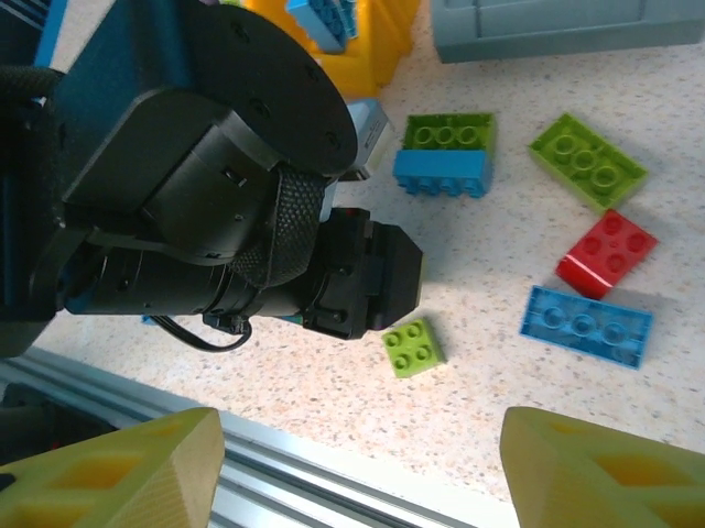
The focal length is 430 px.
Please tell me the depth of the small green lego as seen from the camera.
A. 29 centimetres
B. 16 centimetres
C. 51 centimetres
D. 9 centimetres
A.
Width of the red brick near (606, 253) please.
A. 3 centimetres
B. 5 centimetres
A.
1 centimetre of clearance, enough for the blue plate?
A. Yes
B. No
B.
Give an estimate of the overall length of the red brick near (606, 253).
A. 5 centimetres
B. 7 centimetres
A.
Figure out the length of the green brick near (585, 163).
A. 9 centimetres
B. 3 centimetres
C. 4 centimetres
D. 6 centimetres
D.
